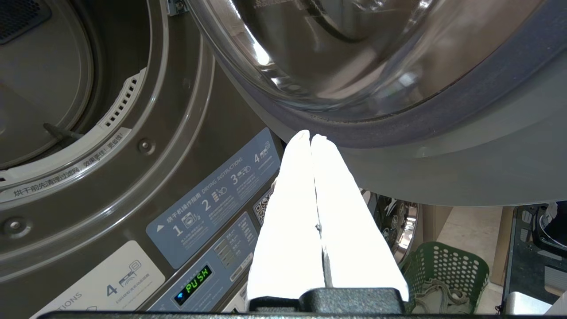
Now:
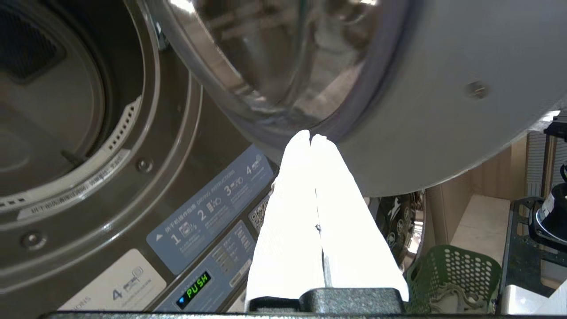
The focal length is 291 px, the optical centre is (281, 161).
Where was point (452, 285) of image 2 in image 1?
[438, 281]
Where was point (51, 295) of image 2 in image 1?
[36, 291]
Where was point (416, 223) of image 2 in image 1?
[409, 219]
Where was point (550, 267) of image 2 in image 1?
[552, 273]
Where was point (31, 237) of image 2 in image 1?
[13, 224]
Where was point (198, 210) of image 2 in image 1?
[202, 200]
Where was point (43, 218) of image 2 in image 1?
[28, 202]
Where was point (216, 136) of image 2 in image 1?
[226, 119]
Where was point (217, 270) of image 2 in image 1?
[218, 264]
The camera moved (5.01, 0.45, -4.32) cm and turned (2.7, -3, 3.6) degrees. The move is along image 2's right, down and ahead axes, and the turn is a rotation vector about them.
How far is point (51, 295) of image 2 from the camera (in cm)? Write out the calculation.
In image 1: (36, 291)
Lens distortion: small
Without the rotation = (36, 291) rotated by (-2.7, 3, -3.6) degrees = (64, 317)
Disparity in y = 317 - 295 = 22 px
Pixels from centre = 317 - 161 = 156 px
Depth = (focal length * move down - pixels from centre * move ahead) / disparity = (291 * 0.45 - 156 * (-4.32)) / 22 = (130.95 - (-673.92)) / 22 = 804.87 / 22 = 36.6 cm
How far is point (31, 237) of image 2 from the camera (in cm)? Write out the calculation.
In image 1: (13, 224)
Lens distortion: small
Without the rotation = (13, 224) rotated by (-2.7, 3, -3.6) degrees = (42, 251)
Disparity in y = 251 - 237 = 14 px
Pixels from centre = 251 - 161 = 90 px
Depth = (focal length * move down - pixels from centre * move ahead) / disparity = (291 * 0.45 - 90 * (-4.32)) / 14 = (130.95 - (-388.8)) / 14 = 519.75 / 14 = 37.1 cm
